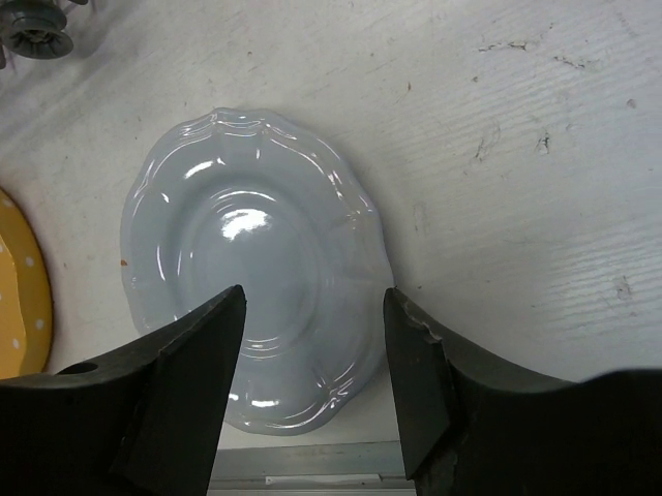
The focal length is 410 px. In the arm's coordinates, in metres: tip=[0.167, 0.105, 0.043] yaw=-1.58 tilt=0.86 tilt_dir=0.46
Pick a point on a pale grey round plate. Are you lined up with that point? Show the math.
Pale grey round plate: pixel (242, 198)
Where the gripper would land if lowered vertically: (351, 282)
Offset right in the image ≈ -0.055 m
Offset up in the image ≈ 0.035 m
Image right, in the arm's axes = (cos(yaw), sin(yaw)) = (cos(-1.58), sin(-1.58)) = (-0.009, -1.000)
Image up, in the arm's axes = (-sin(yaw), cos(yaw)) = (1.000, -0.009)
Move = offset right × image right + offset up × image up = -0.055 × (-0.009, -1.000) + 0.035 × (1.000, -0.009) = (0.035, 0.055) m
New position = tip + move = (0.167, 0.105) + (0.035, 0.055) = (0.202, 0.160) m
Length of the move = √(0.035² + 0.055²) = 0.065 m
Lined up (within 0.02 m)? 0.065 ≥ 0.02, so no
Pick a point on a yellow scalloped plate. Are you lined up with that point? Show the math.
Yellow scalloped plate: pixel (26, 307)
Where the gripper would land if lowered vertically: (351, 282)
Offset right in the image ≈ -0.221 m
Offset up in the image ≈ -0.036 m
Image right, in the arm's axes = (cos(yaw), sin(yaw)) = (cos(-1.58), sin(-1.58)) = (-0.009, -1.000)
Image up, in the arm's axes = (-sin(yaw), cos(yaw)) = (1.000, -0.009)
Move = offset right × image right + offset up × image up = -0.221 × (-0.009, -1.000) + (-0.036) × (1.000, -0.009) = (-0.034, 0.221) m
New position = tip + move = (0.167, 0.105) + (-0.034, 0.221) = (0.133, 0.326) m
Length of the move = √((-0.034)² + 0.221²) = 0.224 m
Lined up (within 0.02 m)? 0.224 ≥ 0.02, so no
